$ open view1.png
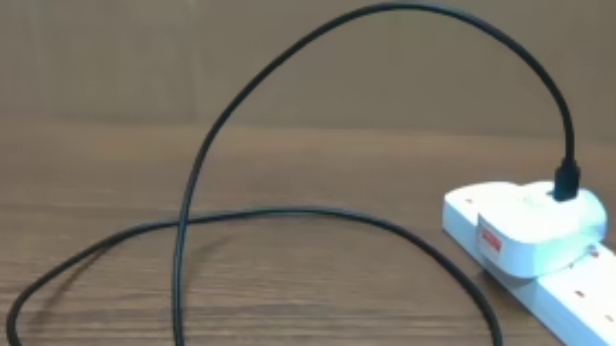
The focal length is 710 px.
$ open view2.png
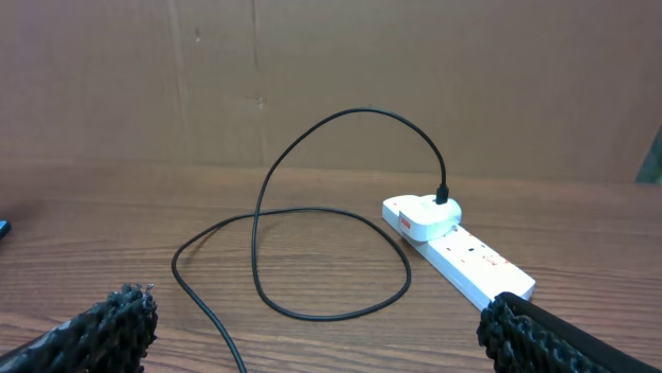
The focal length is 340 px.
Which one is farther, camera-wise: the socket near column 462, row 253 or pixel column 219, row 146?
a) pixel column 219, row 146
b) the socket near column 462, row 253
a) pixel column 219, row 146
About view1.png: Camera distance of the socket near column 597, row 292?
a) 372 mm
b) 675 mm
a) 372 mm
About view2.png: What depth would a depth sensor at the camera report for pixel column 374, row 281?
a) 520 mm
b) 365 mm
b) 365 mm
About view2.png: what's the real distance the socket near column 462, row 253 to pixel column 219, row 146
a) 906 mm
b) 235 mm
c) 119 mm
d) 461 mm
d) 461 mm
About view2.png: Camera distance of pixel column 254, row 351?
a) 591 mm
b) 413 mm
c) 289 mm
c) 289 mm
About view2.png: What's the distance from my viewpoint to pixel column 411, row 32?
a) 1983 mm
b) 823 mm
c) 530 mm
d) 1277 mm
c) 530 mm
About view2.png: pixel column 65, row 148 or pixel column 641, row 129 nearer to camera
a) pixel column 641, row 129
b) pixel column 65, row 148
a) pixel column 641, row 129
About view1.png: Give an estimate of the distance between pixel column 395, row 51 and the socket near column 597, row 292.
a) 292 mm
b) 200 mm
a) 292 mm
